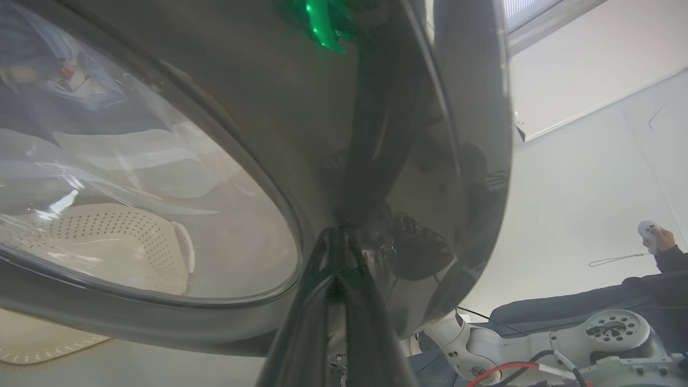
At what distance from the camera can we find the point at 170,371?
0.484 meters

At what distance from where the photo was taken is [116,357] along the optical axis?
43.8cm

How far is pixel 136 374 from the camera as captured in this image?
17.60 inches

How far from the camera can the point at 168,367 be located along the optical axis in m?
0.486
